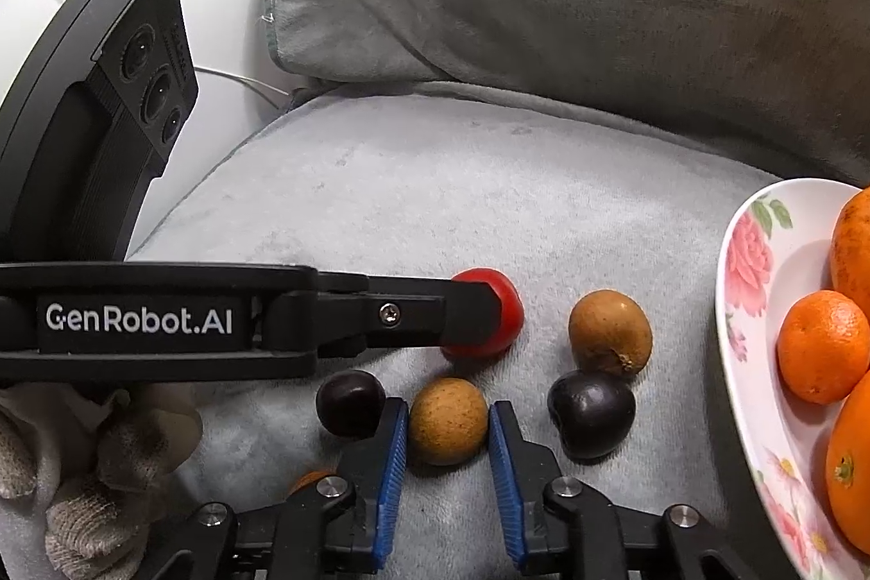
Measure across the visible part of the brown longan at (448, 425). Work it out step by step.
Physical size: about 2.9 cm
Opposite edges: (448, 377), (448, 469)
Apparent size = 469 - 377 = 92 px
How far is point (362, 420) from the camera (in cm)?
12.6
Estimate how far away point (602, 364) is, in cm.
11.4
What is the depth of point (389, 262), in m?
0.18
